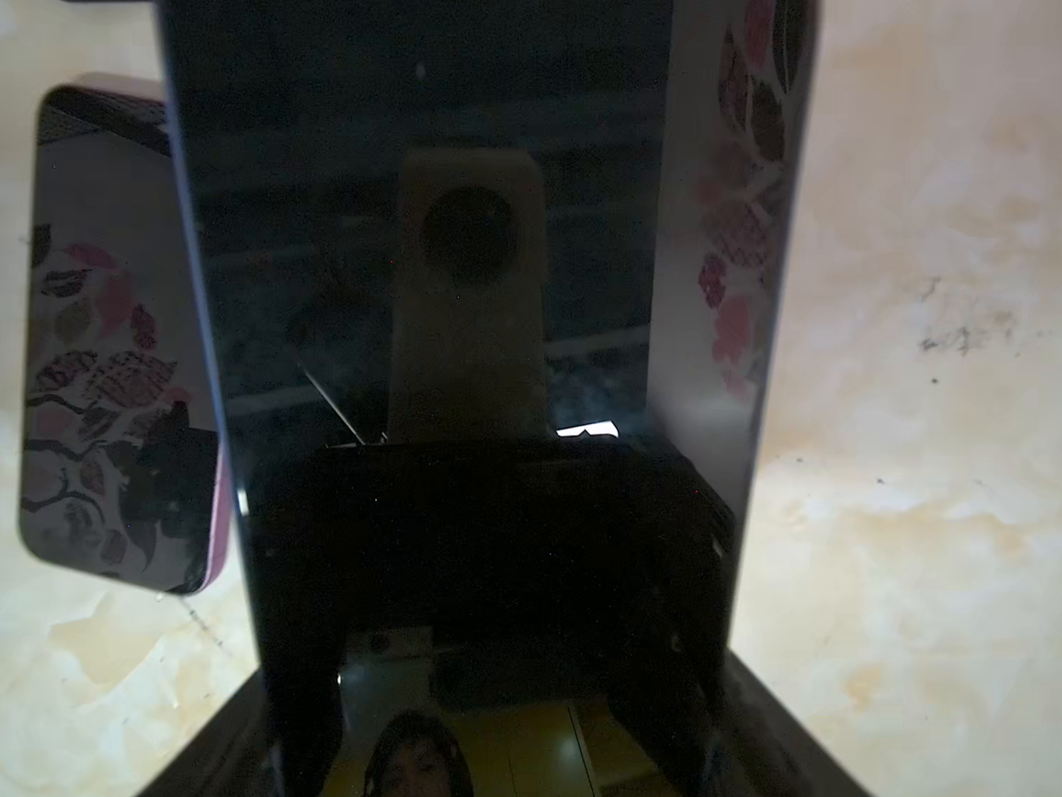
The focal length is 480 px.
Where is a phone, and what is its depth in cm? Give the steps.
Location: (127, 496)
Opposite edges: (122, 580), (143, 99)
Size in the image = sqrt((143 - 122)**2 + (580 - 99)**2) = 481 px
Real size ~ 14.6 cm
Distance = focal length * real size / size in the image = 480 * 14.6 / 481 = 14.6 cm
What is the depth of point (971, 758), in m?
0.15
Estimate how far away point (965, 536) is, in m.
0.14
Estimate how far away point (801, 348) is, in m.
0.14
